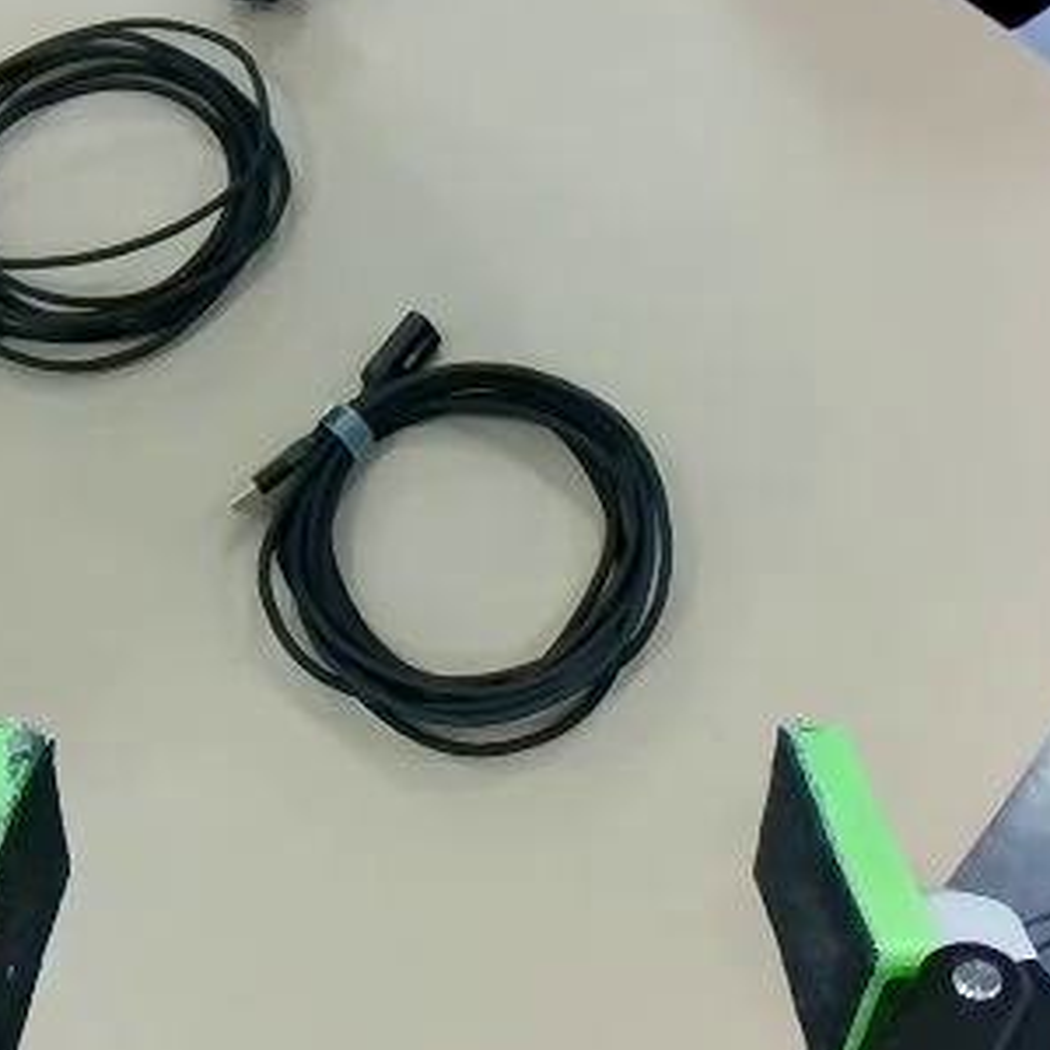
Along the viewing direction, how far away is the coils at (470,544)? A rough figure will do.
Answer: 17 inches
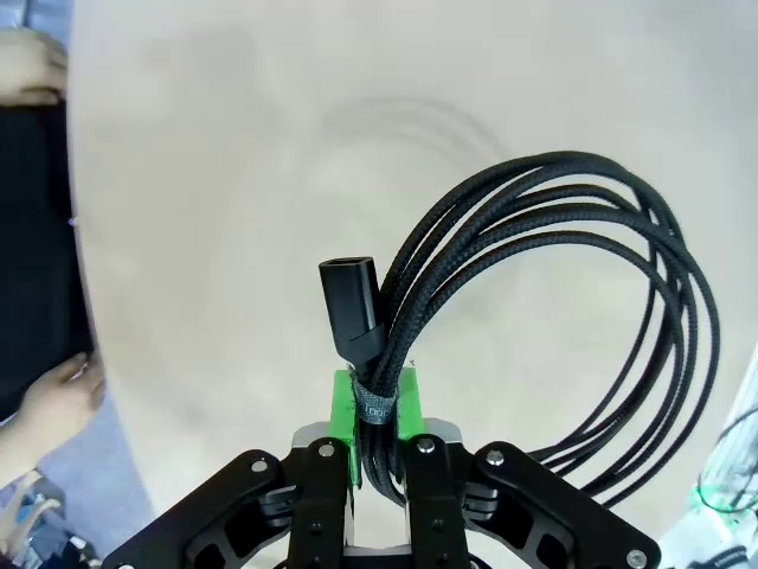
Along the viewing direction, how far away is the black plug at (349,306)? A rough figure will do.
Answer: 5 inches
